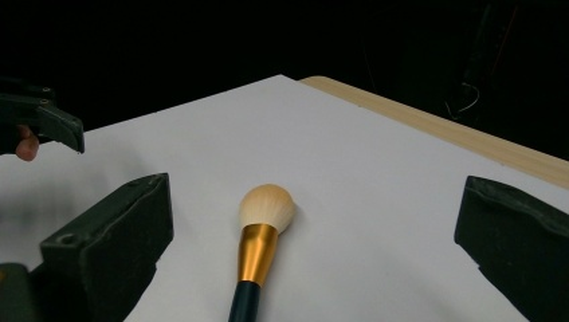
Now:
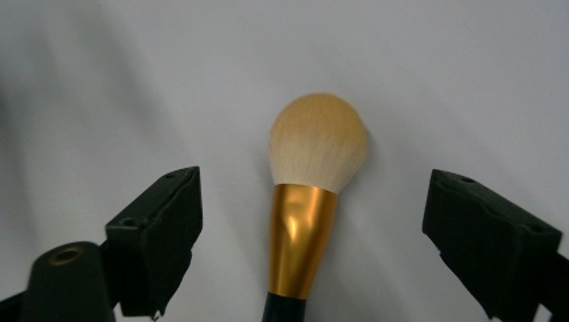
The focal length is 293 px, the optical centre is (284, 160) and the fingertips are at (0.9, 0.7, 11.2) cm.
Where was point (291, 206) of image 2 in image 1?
[250, 234]
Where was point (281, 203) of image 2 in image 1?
[244, 235]
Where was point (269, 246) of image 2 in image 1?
[238, 260]
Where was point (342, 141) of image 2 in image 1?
[276, 200]
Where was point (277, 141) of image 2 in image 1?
[242, 206]
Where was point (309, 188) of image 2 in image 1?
[260, 224]
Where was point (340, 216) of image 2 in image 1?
[281, 247]
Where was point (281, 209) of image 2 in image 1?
[244, 238]
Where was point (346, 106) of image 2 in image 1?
[280, 187]
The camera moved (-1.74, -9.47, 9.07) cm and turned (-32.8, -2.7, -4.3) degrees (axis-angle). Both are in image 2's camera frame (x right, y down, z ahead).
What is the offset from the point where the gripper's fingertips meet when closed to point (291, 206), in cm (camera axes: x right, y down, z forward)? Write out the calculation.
Same point in image 1: (250, 234)
Lens distortion: small
Corrected for the turn = (250, 234) rotated by (32.8, 2.7, 4.3) degrees = (265, 59)
Parallax in y = 59 - 206 = -147 px
Pixels from centre = 59 - 160 = -101 px
Depth = (focal length × move down - pixels from centre × move ahead) / parallax = (293 × (-9.47) - (-101) × 9.07) / (-147) = (-2774.71 - (-916.07)) / (-147) = -1858.64 / (-147) = 12.6 cm
Right of the camera = (x - centre x) × depth / focal length = (291 - 284) × 12.6 / 293 = 0.3 cm
Down from the camera = (y - centre y) × depth / focal length = (206 - 160) × 12.6 / 293 = 2.0 cm
Offset = (right, down, depth) - fingertips = (0.3, 2.0, 12.6) - (0.9, 0.7, 11.2) = (-0.6, 1.3, 1.4) cm
Is that point where the fingertips would close? maybe
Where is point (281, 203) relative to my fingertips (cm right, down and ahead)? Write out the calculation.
Same point in image 1: (244, 235)
Lens distortion: small
Corrected for the turn = (244, 235) rotated by (32.8, 2.7, 4.3) degrees = (259, 60)
Parallax in y = 60 - 203 = -143 px
Pixels from centre = 60 - 160 = -100 px
Depth = (focal length × move down - pixels from centre × move ahead) / parallax = (293 × (-9.47) - (-100) × 9.07) / (-143) = (-2774.71 - (-907)) / (-143) = -1867.71 / (-143) = 13.1 cm
Right of the camera = (x - centre x) × depth / focal length = (281 - 284) × 13.1 / 293 = -0.1 cm
Down from the camera = (y - centre y) × depth / focal length = (203 - 160) × 13.1 / 293 = 1.9 cm
Offset = (right, down, depth) - fingertips = (-0.1, 1.9, 13.1) - (0.9, 0.7, 11.2) = (-1.0, 1.2, 1.9) cm
Is that point where the fingertips would close? maybe
